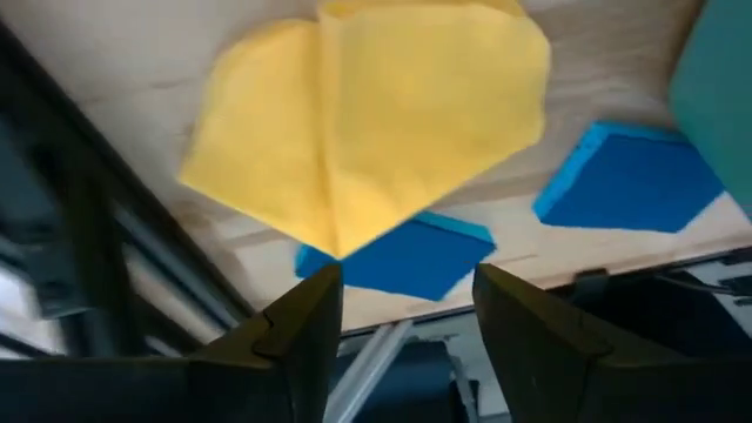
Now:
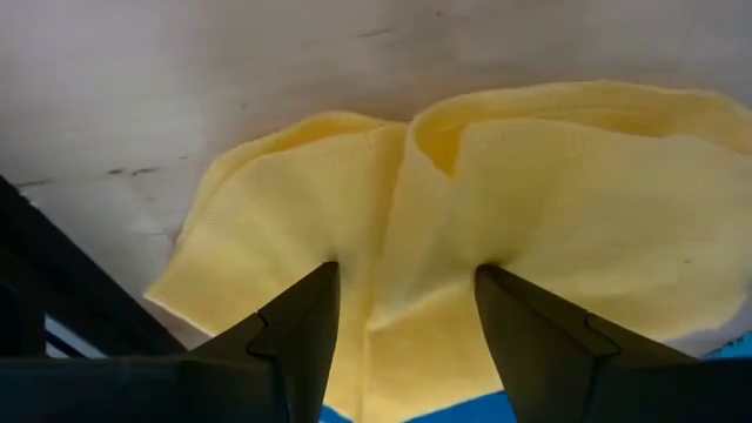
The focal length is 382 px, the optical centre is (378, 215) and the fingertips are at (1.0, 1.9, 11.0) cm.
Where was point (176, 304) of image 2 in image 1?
[197, 187]
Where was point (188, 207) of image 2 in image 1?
[199, 106]
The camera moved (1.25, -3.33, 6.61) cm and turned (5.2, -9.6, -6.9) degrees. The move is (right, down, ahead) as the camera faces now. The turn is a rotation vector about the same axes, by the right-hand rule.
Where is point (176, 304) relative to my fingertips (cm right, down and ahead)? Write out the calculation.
Same point in image 1: (197, 187)
Lens distortion: small
Corrected for the turn = (197, 187) rotated by (-5.2, 9.6, 6.9) degrees = (273, 206)
Shift in y = 206 - 304 = -98 px
Pixels from centre = 206 - 215 = -9 px
Depth = (focal length · move down - pixels from centre · move ahead) / shift = (382 · (-3.33) - (-9) · 6.61) / (-98) = (-1272.06 - (-59.49)) / (-98) = -1212.57 / (-98) = 12.4 cm
Right of the camera = (x - centre x) · depth / focal length = (176 - 378) · 12.4 / 382 = -6.6 cm
Down from the camera = (y - centre y) · depth / focal length = (304 - 215) · 12.4 / 382 = 2.9 cm
From the fingertips = (right, down, depth) - fingertips = (-6.6, 2.9, 12.4) - (1.0, 1.9, 11.0) = (-7.6, 1.0, 1.4) cm
Would the fingertips close on that exact spot? no
